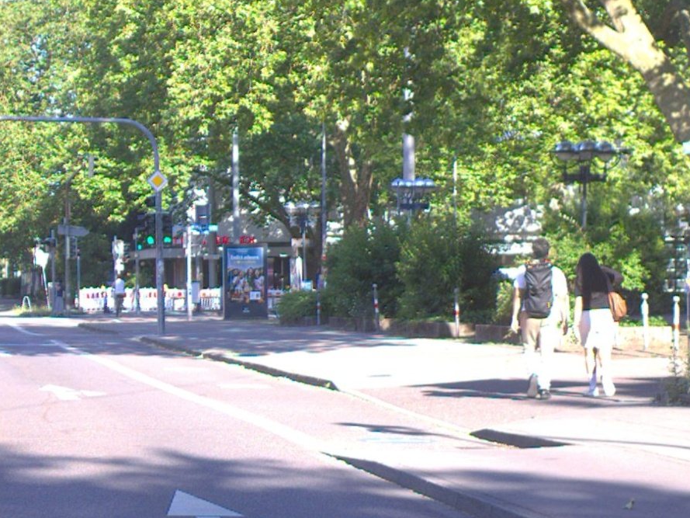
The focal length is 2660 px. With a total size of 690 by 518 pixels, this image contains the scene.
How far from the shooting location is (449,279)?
57.2m

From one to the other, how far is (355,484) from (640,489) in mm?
2502

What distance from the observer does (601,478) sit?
17.2 m

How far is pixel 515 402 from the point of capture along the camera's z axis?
91.2 ft

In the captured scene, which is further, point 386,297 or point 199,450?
point 386,297

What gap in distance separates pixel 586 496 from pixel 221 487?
2.84 m

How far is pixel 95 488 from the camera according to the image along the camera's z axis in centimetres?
1756

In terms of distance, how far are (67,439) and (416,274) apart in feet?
136

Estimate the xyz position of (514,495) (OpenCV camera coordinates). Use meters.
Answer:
(1.05, 1.46, 16.57)

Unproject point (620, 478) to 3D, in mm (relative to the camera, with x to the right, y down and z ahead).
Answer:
(1767, 1403, 17136)

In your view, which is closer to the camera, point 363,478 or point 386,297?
point 363,478

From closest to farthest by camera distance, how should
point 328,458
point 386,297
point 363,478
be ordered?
1. point 363,478
2. point 328,458
3. point 386,297

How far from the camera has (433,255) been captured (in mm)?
57598

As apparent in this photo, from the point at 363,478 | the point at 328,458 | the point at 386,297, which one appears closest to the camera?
the point at 363,478

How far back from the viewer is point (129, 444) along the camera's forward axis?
849 inches

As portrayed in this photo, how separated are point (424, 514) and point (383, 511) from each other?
281 mm

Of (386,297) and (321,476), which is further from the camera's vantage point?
(386,297)

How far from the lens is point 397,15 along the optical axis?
50106 millimetres

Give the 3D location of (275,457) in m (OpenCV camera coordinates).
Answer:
(-0.53, 1.53, 20.56)

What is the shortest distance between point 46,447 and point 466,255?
36.0 m

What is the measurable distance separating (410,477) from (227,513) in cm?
341

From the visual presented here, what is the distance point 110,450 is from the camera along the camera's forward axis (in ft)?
67.7

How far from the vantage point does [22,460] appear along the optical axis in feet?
64.2
